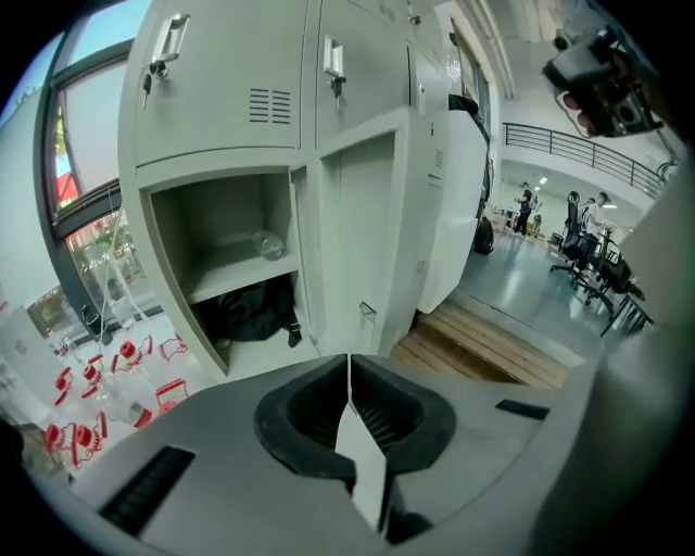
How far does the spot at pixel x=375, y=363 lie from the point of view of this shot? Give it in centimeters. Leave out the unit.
9.6

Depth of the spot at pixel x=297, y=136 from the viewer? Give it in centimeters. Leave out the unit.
22.8

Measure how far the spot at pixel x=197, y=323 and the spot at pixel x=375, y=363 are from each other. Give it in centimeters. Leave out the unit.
35.9

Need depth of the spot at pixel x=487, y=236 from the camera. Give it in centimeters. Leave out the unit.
165.8

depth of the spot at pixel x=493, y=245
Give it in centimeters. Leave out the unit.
207.6

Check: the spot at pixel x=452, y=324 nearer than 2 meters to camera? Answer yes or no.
Yes

